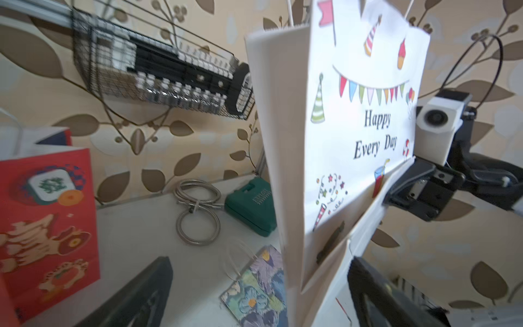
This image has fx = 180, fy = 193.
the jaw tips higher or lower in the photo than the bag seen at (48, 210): lower
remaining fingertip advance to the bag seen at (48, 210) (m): 0.135
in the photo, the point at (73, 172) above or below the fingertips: above
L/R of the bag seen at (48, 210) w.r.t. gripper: left
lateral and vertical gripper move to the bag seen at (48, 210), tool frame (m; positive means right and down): [-0.294, 0.080]
